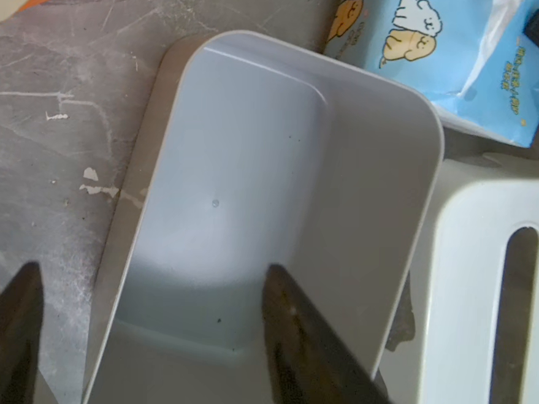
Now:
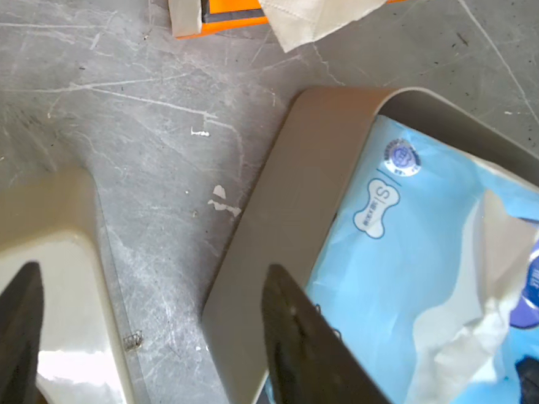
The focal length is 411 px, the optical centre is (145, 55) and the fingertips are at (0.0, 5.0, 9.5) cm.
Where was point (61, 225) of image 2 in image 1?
out of view
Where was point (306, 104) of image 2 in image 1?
[169, 62]
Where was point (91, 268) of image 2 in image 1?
out of view
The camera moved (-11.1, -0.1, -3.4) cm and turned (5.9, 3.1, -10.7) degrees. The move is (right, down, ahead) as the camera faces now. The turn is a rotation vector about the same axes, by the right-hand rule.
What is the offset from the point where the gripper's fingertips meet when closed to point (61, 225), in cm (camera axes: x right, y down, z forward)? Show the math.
Match in image 1: out of view, so can't triangulate
Depth by eye ≈ 17.4 cm
Right of the camera ≈ -3.6 cm
Down from the camera ≈ 6.8 cm
Offset = (right, down, depth) - fingertips = (-3.6, 6.8, 17.4) - (0.0, 5.0, 9.5) = (-3.6, 1.8, 7.9) cm
Is that point where the fingertips would close? no
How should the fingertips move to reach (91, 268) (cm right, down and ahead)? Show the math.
Match in image 1: out of view, so can't triangulate
Depth by eye ≈ 17.2 cm
Right of the camera ≈ -2.3 cm
Down from the camera ≈ 8.3 cm
Offset = (right, down, depth) - fingertips = (-2.3, 8.3, 17.2) - (0.0, 5.0, 9.5) = (-2.3, 3.3, 7.7) cm
Is that point where the fingertips would close? no
